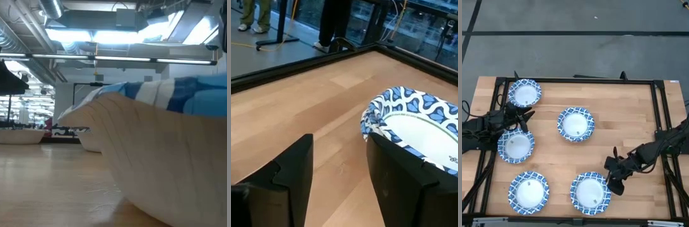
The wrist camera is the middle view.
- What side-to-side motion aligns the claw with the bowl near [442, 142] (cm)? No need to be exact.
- 17 cm right
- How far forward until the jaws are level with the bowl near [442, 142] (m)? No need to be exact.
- approximately 0.19 m
